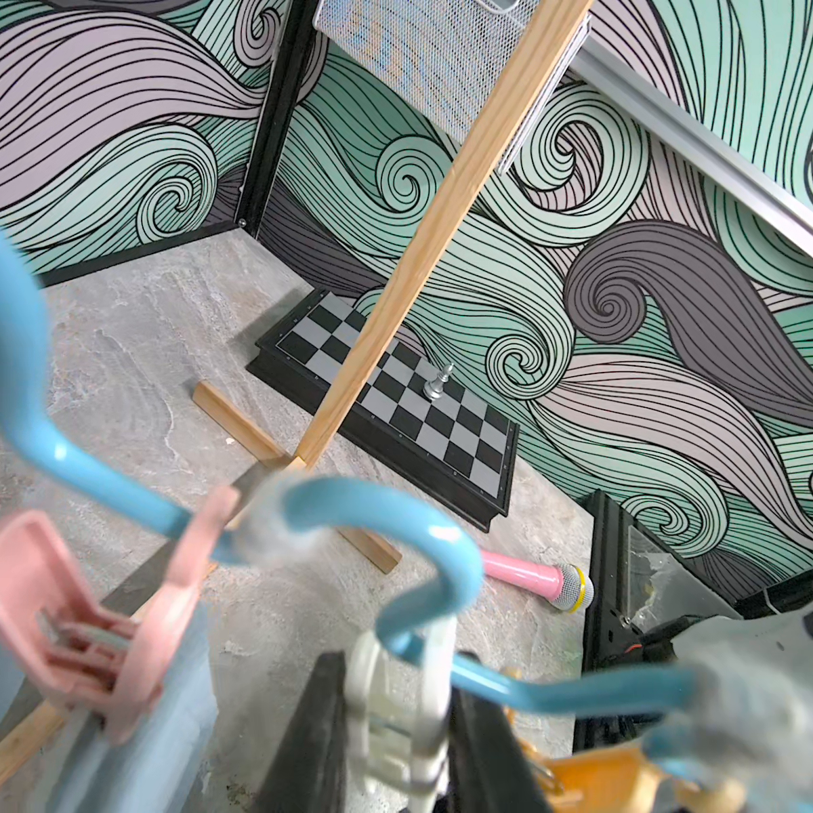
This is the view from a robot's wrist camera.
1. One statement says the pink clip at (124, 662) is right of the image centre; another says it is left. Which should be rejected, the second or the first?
The first
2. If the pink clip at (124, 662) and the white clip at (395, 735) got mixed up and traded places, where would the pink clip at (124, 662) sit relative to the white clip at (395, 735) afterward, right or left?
Right
